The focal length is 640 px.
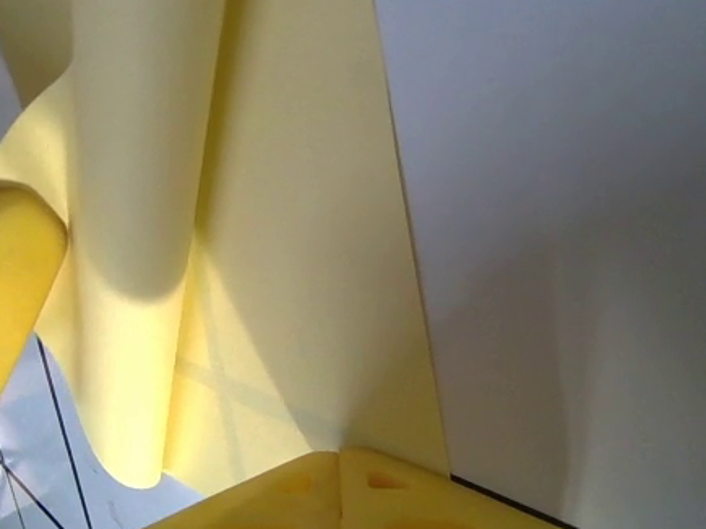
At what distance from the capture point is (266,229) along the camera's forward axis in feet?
0.301

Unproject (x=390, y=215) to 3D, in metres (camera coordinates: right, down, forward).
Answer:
(0.004, -0.006, 0.074)

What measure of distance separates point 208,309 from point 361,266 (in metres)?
0.040

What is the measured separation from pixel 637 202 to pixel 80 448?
0.592 feet

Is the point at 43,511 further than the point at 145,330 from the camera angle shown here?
Yes

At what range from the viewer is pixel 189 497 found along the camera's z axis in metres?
0.141

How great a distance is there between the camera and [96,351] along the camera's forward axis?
111 millimetres

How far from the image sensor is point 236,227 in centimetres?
9.7

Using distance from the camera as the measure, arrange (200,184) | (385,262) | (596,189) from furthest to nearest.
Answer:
(200,184), (385,262), (596,189)

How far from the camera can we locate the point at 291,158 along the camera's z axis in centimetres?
8.3

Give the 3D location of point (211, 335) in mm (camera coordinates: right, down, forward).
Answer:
(-25, 12, 112)

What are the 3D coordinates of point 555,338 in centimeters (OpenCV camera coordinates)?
(2.0, 0.7, 6.4)

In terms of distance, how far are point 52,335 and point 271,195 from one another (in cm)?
6.9

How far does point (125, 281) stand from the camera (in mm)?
100

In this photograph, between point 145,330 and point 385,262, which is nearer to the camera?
point 385,262

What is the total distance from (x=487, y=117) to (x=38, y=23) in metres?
0.102

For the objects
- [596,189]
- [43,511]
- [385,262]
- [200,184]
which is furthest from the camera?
[43,511]

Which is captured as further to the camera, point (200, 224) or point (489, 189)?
point (200, 224)

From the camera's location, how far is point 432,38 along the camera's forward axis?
0.063m

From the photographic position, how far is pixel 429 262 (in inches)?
2.85

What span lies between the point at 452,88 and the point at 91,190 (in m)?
0.057

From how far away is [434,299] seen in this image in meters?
0.074

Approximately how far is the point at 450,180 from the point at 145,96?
42mm
